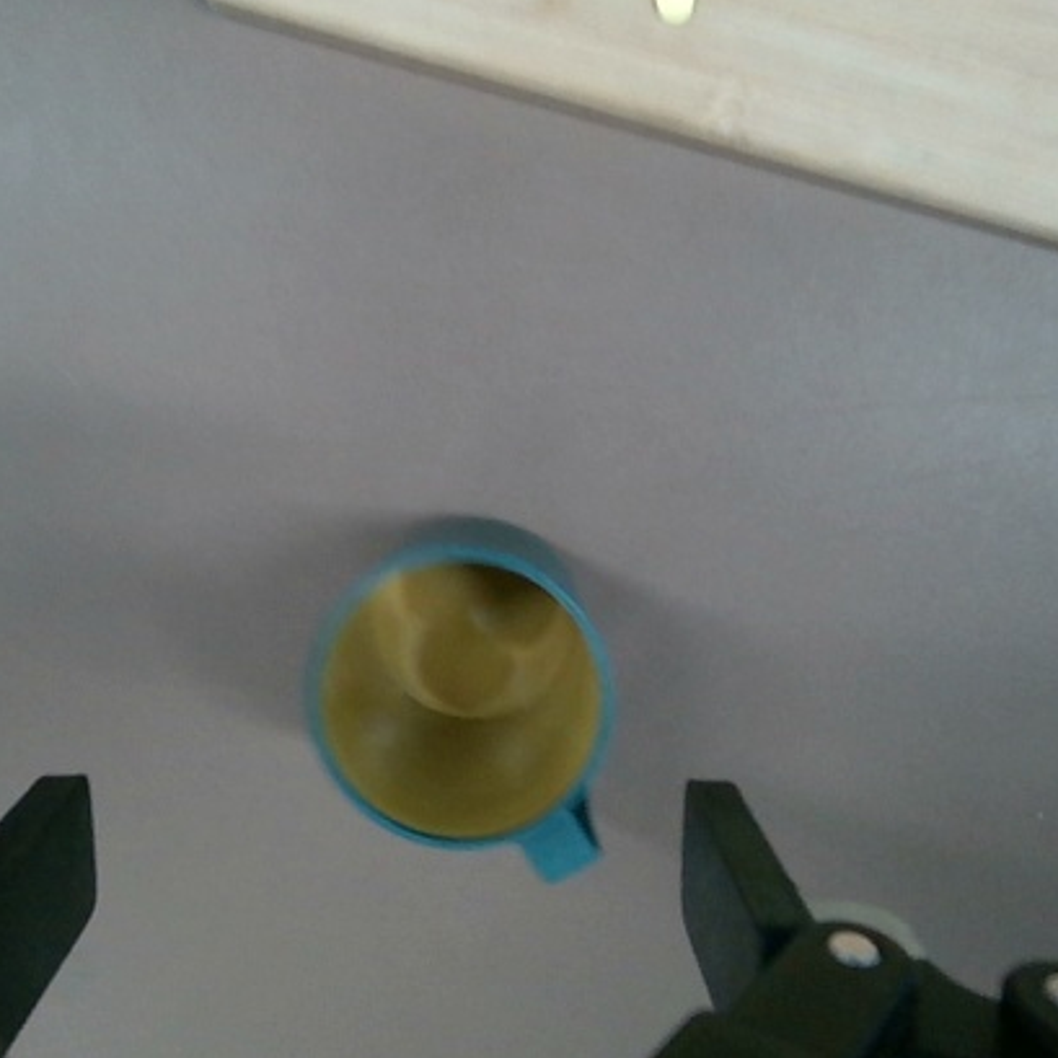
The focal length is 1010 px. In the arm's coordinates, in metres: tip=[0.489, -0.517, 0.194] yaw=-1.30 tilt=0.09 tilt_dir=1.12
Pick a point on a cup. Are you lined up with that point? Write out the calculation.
Cup: pixel (456, 686)
Where the gripper would land: (458, 614)
Gap right in the picture ~ -0.001 m
Gap up in the picture ~ -0.027 m
Picture right, in the arm's axes = (cos(yaw), sin(yaw)) = (cos(-1.30), sin(-1.30)) = (0.267, -0.964)
Picture up, in the arm's axes = (-sin(yaw), cos(yaw)) = (0.964, 0.267)
Move = gap right * picture right + gap up * picture up = -0.001 * (0.267, -0.964) + (-0.027) * (0.964, 0.267) = (-0.026, -0.006) m
Target = tip + move = (0.489, -0.517) + (-0.026, -0.006) = (0.463, -0.523) m
Distance to move = sqrt((-0.026)**2 + (-0.006)**2) = 0.027 m
Lined up (within 0.02 m)? 0.027 >= 0.02, so no
